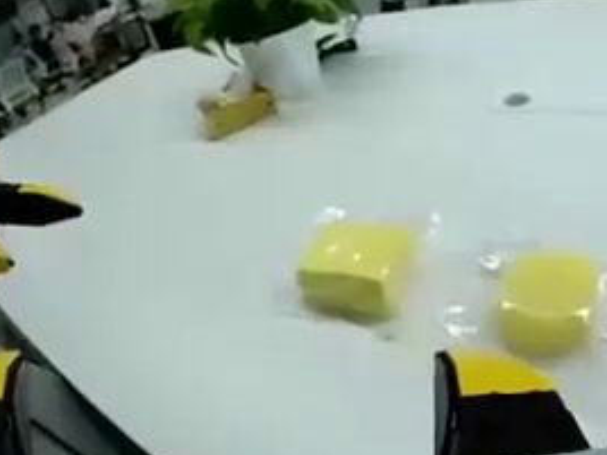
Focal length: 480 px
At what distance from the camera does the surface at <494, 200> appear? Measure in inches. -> 18.0
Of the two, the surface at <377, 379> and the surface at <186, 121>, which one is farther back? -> surface at <186, 121>
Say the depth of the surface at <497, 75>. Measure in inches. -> 27.2
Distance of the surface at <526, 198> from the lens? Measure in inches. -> 17.4
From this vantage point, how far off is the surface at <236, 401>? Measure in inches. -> 13.9
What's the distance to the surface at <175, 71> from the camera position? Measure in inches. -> 56.8
